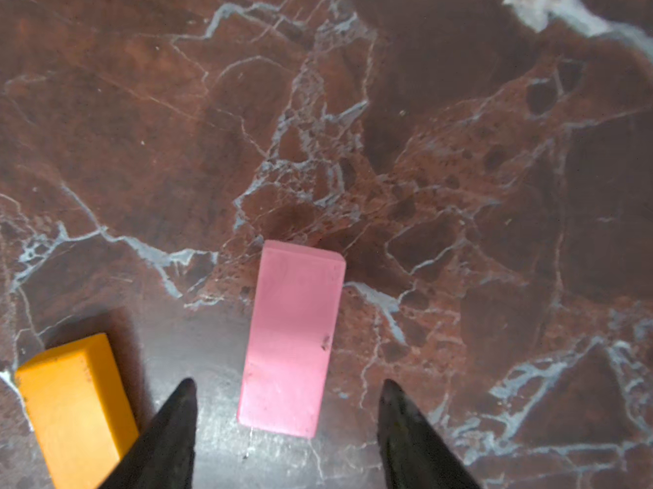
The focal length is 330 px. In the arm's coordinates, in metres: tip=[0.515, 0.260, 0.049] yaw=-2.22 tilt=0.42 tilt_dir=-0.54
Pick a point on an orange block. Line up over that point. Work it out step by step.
Orange block: at (68, 381)
Where the gripper would land: (283, 355)
Offset right in the picture ~ -0.078 m
Offset up in the picture ~ -0.010 m
Picture right, in the arm's axes = (cos(yaw), sin(yaw)) = (cos(-2.22), sin(-2.22)) = (-0.605, -0.797)
Picture up, in the arm's axes = (-sin(yaw), cos(yaw)) = (0.797, -0.605)
Move = offset right * picture right + offset up * picture up = -0.078 * (-0.605, -0.797) + (-0.010) * (0.797, -0.605) = (0.039, 0.068) m
Target = tip + move = (0.515, 0.260) + (0.039, 0.068) = (0.554, 0.328) m
Length of the move = sqrt(0.039**2 + 0.068**2) = 0.078 m
Already lined up (within 0.02 m)? 0.078 >= 0.02, so no
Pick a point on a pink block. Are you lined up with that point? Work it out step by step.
Pink block: at (301, 277)
Where the gripper would land: (283, 355)
Offset right in the picture ~ 0.005 m
Offset up in the picture ~ 0.026 m
Picture right, in the arm's axes = (cos(yaw), sin(yaw)) = (cos(-2.22), sin(-2.22)) = (-0.605, -0.797)
Picture up, in the arm's axes = (-sin(yaw), cos(yaw)) = (0.797, -0.605)
Move = offset right * picture right + offset up * picture up = 0.005 * (-0.605, -0.797) + 0.026 * (0.797, -0.605) = (0.018, -0.020) m
Target = tip + move = (0.515, 0.260) + (0.018, -0.020) = (0.533, 0.240) m
Length of the move = sqrt(0.018**2 + (-0.020)**2) = 0.027 m
Lined up (within 0.02 m)? 0.027 >= 0.02, so no
